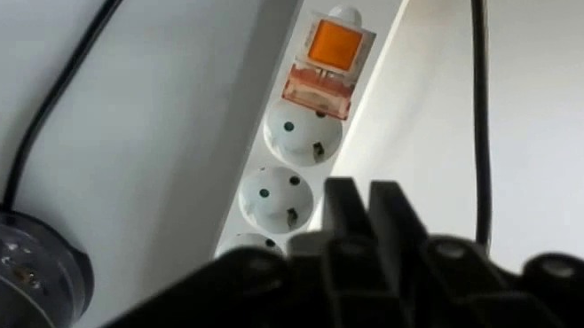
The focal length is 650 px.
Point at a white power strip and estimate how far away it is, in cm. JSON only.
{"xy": [351, 2], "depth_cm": 31.0}
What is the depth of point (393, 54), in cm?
35.2
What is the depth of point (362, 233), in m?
0.14
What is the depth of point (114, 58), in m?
0.38
